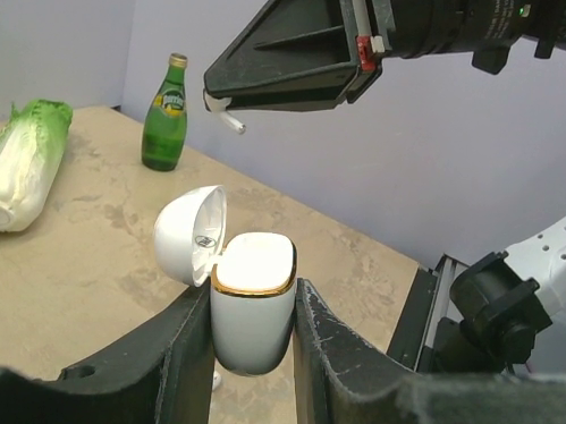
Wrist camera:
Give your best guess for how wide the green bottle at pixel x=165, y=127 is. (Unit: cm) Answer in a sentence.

A gripper closing on the green bottle at pixel x=165, y=127 needs an opening of about 5.7 cm.

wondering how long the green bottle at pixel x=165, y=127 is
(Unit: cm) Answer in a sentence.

Based on the photo, the length of the green bottle at pixel x=165, y=127 is estimated at 18.9 cm.

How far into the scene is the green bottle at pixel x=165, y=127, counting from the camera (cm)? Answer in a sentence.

The distance between the lens and the green bottle at pixel x=165, y=127 is 69.6 cm.

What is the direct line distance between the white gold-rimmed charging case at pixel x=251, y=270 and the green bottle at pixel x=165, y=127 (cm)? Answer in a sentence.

Going straight from the white gold-rimmed charging case at pixel x=251, y=270 to the green bottle at pixel x=165, y=127 covers 62.7 cm.

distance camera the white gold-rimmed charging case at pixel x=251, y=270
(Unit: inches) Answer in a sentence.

The z-distance from the camera to the white gold-rimmed charging case at pixel x=251, y=270 is 4.5 in.

